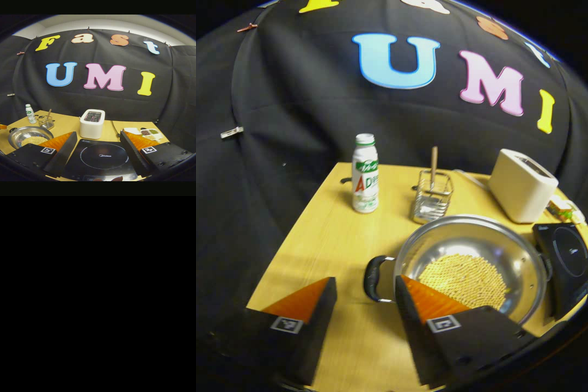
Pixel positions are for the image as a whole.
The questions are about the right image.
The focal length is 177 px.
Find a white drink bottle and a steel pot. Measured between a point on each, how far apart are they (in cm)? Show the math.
White drink bottle: at (365, 174), depth ≈ 34.1 cm
Steel pot: at (478, 239), depth ≈ 27.7 cm
Gap across the image ≈ 25.8 cm
Depth gap = 34.1 − 27.7 = 6.4 cm
Total distance = √(gap across the image² + depth gap²) = √(25.8² + 6.4²) = 26.6 cm
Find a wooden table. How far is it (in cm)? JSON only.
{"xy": [321, 245], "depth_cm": 31.4}
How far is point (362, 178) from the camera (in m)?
0.346
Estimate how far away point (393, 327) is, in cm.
18.3
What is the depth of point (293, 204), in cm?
75.0
